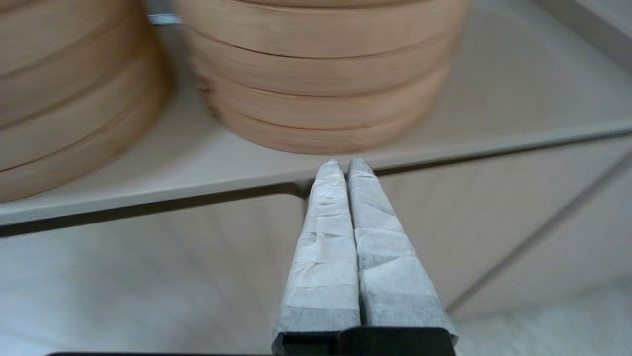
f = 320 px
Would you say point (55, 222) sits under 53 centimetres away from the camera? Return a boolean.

true

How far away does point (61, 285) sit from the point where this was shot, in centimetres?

Maybe 34.5 centimetres.

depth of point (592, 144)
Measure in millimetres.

348 millimetres from the camera.

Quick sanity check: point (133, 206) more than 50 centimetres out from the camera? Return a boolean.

false

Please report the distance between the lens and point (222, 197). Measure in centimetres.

Maybe 29.8 centimetres.

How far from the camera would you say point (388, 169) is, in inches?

Roughly 12.6 inches.

